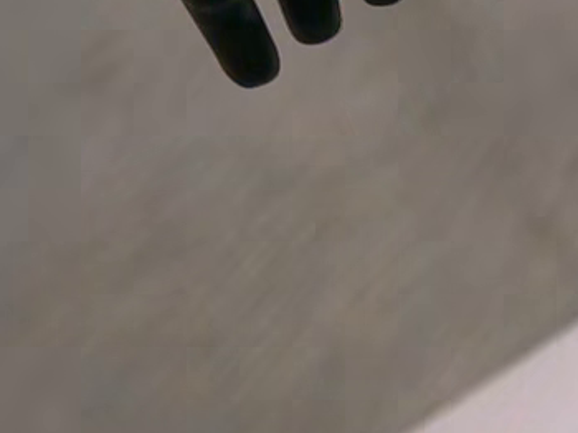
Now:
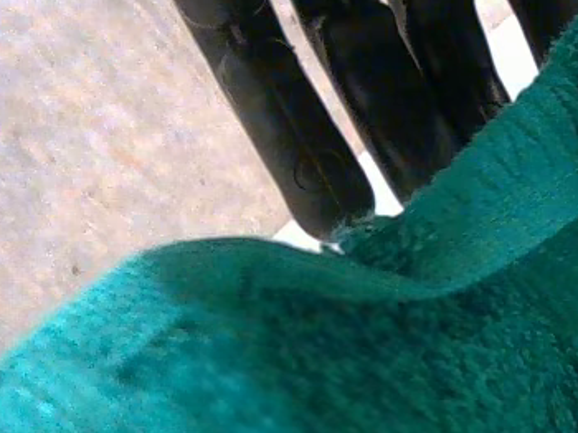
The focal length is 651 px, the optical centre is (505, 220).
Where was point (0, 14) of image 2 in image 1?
[336, 122]
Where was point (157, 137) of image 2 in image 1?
[429, 252]
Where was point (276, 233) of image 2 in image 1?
[510, 367]
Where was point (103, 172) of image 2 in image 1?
[375, 275]
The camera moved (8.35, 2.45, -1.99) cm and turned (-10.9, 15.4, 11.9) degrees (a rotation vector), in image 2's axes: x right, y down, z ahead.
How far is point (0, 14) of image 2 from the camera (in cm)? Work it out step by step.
In image 1: (336, 122)
Lens distortion: too large to triangulate
Estimated depth: about 52.1 cm
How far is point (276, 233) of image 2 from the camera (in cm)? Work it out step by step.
In image 1: (510, 367)
Lens distortion: small
With the camera's turn undone = (510, 367) rotated by (10.9, -15.4, -11.9) degrees = (352, 257)
Disparity in x = 352 - 276 = 76 px
Pixels from centre = 352 - 505 = -153 px
Depth = (focal length * move right - pixels from centre * move ahead) / disparity = (651 * 8.35 - (-153) * (-1.99)) / 76 = (5435.85 - 304.47) / 76 = 5131.38 / 76 = 67.5 cm
